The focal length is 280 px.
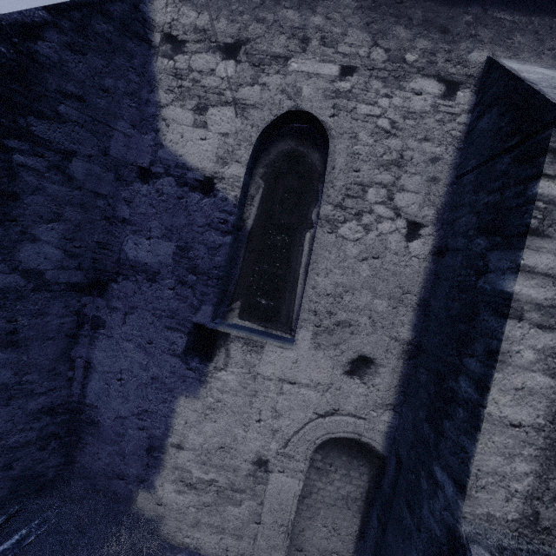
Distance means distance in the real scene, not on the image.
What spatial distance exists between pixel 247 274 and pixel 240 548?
3336 millimetres

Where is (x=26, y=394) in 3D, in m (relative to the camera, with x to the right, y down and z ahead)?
(-2.86, 1.33, 3.16)

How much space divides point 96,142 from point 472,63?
4.10 m

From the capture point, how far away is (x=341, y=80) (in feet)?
9.94

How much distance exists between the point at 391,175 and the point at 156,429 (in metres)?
4.06

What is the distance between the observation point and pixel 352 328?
3.13 meters

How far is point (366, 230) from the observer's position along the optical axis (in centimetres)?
307

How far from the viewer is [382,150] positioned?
302cm

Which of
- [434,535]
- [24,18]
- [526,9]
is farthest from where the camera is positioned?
[526,9]

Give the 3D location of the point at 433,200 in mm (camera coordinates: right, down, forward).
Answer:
(1667, -836, 2988)

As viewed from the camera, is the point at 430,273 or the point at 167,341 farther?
the point at 167,341

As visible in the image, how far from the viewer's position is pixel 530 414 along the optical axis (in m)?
1.83

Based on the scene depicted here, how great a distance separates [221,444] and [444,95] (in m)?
4.64

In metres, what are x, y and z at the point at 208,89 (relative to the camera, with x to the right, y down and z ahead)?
(-0.79, -2.16, 3.18)

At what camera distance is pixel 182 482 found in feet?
11.2

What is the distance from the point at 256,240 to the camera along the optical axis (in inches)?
139

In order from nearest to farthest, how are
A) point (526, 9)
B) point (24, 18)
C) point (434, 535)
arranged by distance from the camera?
1. point (434, 535)
2. point (24, 18)
3. point (526, 9)

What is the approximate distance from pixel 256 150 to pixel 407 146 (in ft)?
5.54

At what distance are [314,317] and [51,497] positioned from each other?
386cm

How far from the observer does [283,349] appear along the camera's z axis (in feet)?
10.6

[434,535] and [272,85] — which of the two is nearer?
[434,535]

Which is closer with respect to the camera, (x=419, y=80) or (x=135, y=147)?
(x=419, y=80)

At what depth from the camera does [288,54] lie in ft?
10.1
